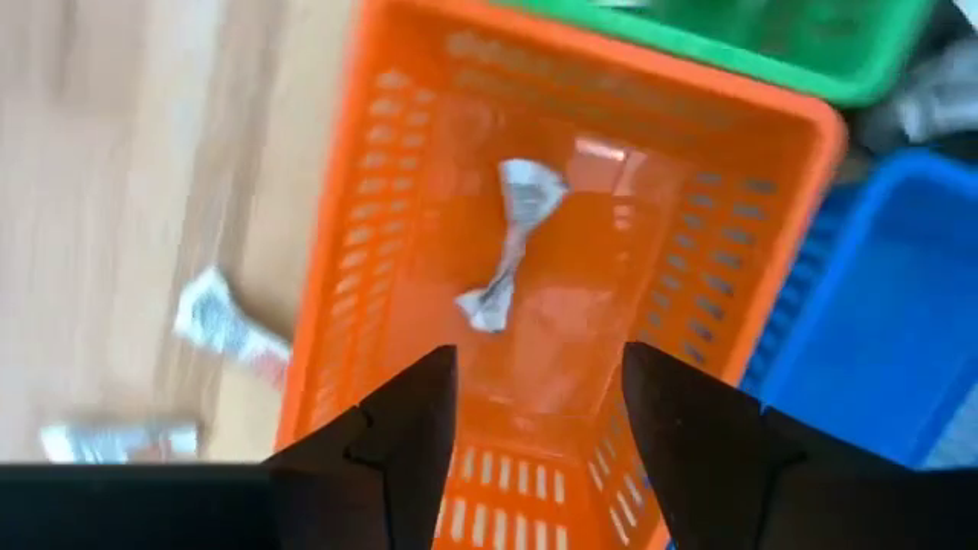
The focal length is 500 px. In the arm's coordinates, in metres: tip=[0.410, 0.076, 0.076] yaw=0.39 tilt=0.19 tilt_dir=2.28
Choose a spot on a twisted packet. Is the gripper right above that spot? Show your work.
Twisted packet: at (509, 243)
Going straight down, the gripper lands at: (532, 294)
Gap right in the picture ~ -0.007 m
Gap up in the picture ~ 0.019 m
Picture right, in the arm's axes = (cos(yaw), sin(yaw)) = (cos(0.39), sin(0.39)) = (0.925, 0.380)
Picture up, in the arm's axes = (-sin(yaw), cos(yaw)) = (-0.380, 0.925)
Move = gap right * picture right + gap up * picture up = -0.007 * (0.925, 0.380) + 0.019 * (-0.380, 0.925) = (-0.014, 0.015) m
Goal = tip + move = (0.410, 0.076) + (-0.014, 0.015) = (0.396, 0.091) m
Length of the move = sqrt((-0.014)**2 + 0.015**2) = 0.021 m
Lined up (within 0.02 m)? 0.021 >= 0.02, so no
